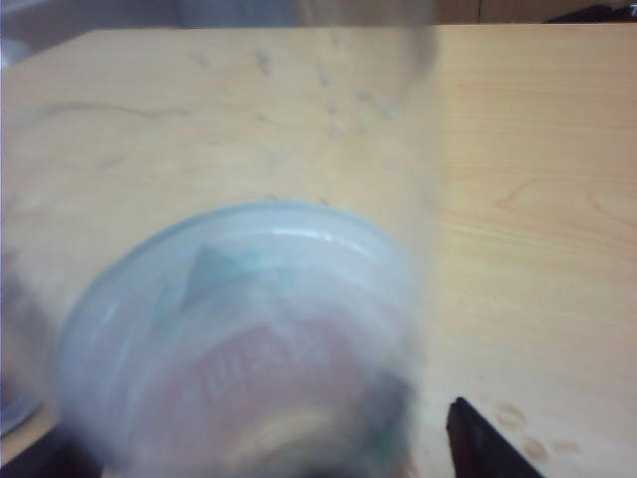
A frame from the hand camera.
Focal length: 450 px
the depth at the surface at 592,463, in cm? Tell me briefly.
Its depth is about 17.0cm.
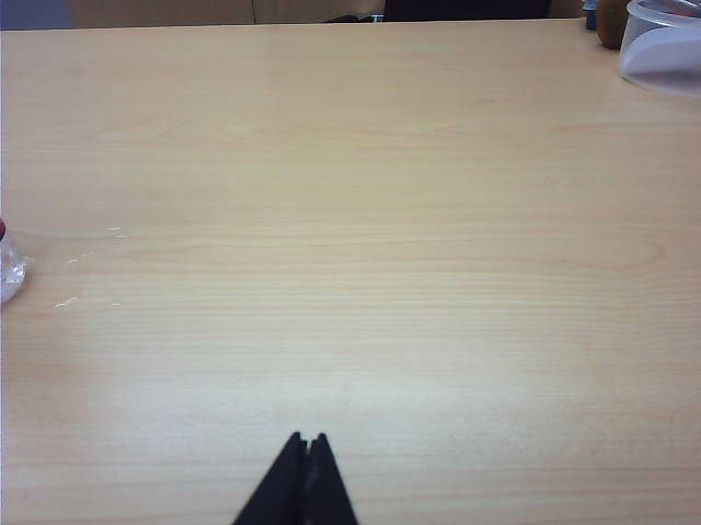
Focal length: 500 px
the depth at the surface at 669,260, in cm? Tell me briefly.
Its depth is about 32.1cm.
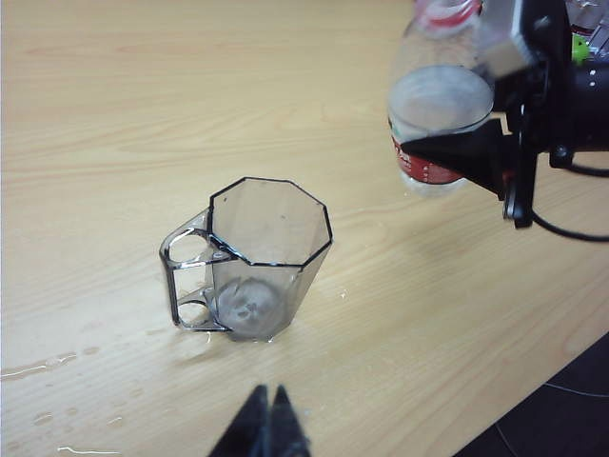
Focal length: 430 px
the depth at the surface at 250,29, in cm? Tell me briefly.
Its depth is about 70.9cm.
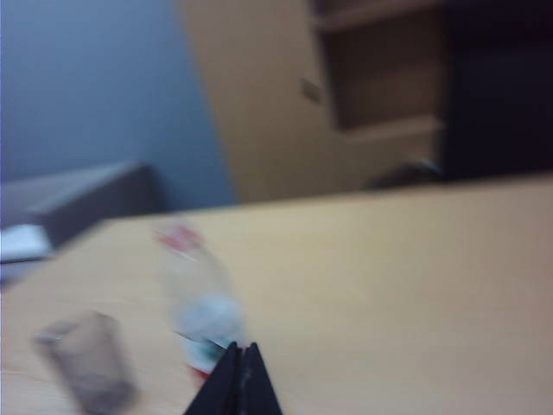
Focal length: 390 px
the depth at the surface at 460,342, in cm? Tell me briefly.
Its depth is about 45.4cm.
